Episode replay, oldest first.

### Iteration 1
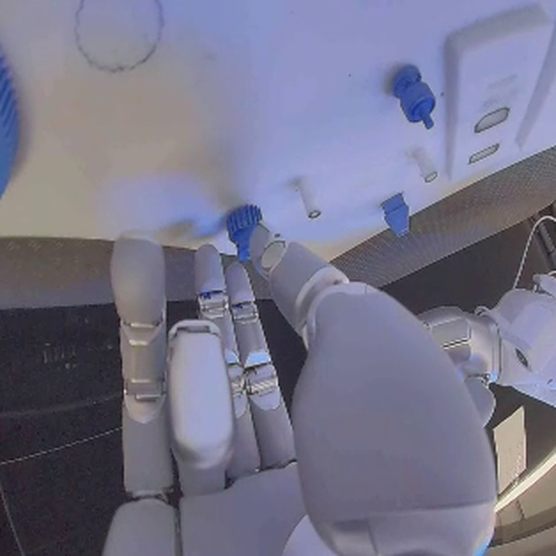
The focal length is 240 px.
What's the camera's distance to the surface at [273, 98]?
Approx. 8.6 cm.
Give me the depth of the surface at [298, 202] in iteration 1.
Approx. 15.8 cm.

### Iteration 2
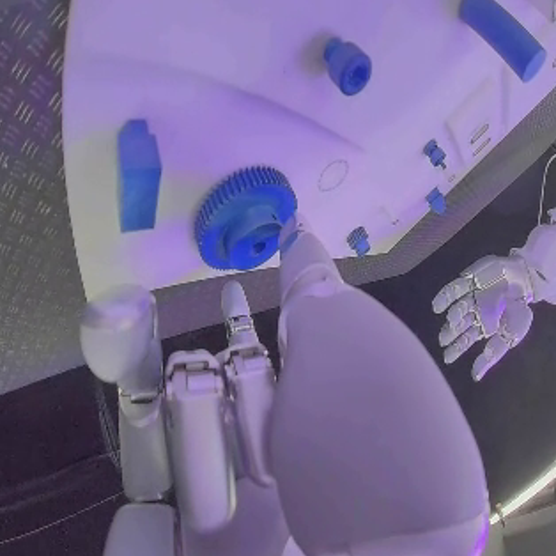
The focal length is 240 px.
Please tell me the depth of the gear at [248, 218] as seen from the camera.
Approx. 12.3 cm.
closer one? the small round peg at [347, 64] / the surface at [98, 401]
The small round peg at [347, 64].
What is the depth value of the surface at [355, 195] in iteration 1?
Approx. 17.0 cm.
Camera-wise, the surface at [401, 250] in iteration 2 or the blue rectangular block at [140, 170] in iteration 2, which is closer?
The blue rectangular block at [140, 170] in iteration 2.
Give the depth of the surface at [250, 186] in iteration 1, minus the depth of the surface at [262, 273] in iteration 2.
-9.4 cm.
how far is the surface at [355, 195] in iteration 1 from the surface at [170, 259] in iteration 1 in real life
Approx. 13.9 cm.
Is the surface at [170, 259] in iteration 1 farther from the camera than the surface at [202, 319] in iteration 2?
Nope.
